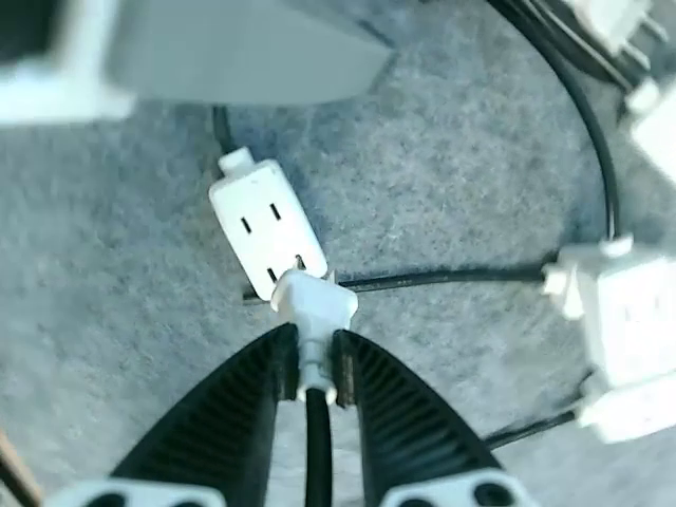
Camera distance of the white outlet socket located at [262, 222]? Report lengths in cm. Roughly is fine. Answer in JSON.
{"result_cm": 18}

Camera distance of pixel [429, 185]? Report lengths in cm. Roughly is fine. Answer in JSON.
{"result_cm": 21}

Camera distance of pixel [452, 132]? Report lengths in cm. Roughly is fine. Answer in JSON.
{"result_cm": 20}

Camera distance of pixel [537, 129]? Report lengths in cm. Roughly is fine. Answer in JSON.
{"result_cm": 21}

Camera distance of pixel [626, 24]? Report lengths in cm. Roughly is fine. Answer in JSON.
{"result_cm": 19}

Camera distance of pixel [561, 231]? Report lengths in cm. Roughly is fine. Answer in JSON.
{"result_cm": 22}

